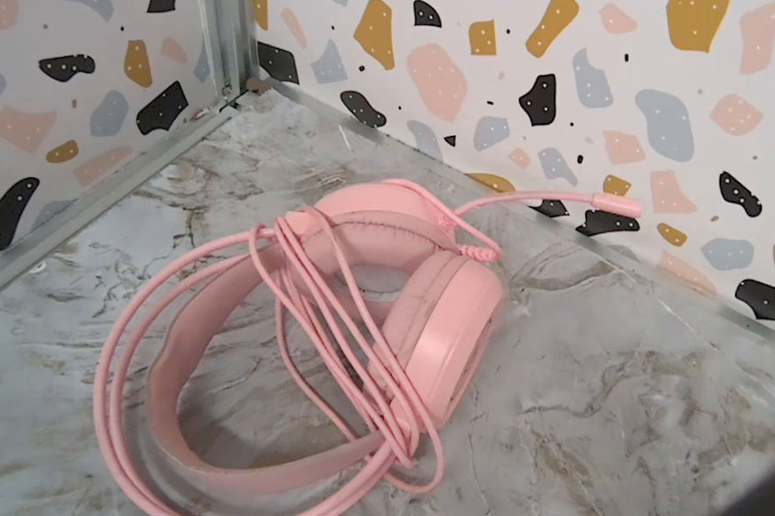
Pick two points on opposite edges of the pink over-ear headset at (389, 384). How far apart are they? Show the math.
Physical span ≈ 17.2 cm
Edges: (325, 197), (426, 491)
Span in the image = sqrt((426 - 325)^2 + (491 - 197)^2) = 311 px
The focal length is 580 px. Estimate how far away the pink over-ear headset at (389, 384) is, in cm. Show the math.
Distance from the camera = focal length * physical span / span in the image = 580 * 17.2 / 311 = 32.1 cm
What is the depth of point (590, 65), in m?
0.440
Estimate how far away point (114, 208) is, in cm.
42.5
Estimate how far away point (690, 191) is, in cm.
46.9
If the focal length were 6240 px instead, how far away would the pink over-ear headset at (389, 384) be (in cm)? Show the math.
Distance from the camera = focal length * physical span / span in the image = 6240 * 17.2 / 311 = 345.1 cm
